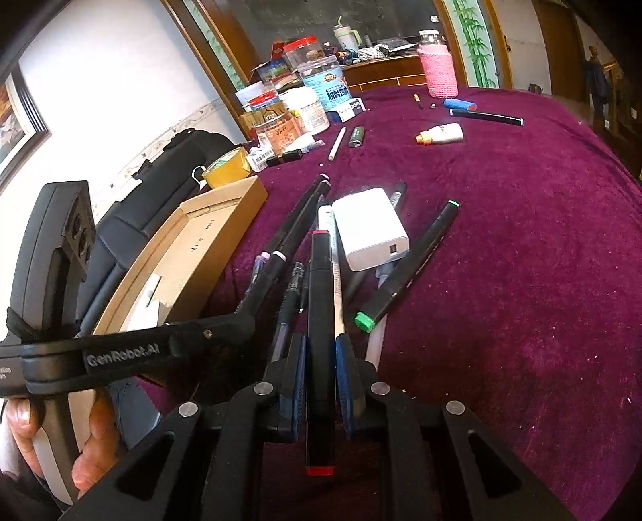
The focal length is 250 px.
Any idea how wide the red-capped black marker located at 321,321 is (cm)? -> 1.4 centimetres
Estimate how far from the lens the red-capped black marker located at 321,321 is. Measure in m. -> 0.125 metres
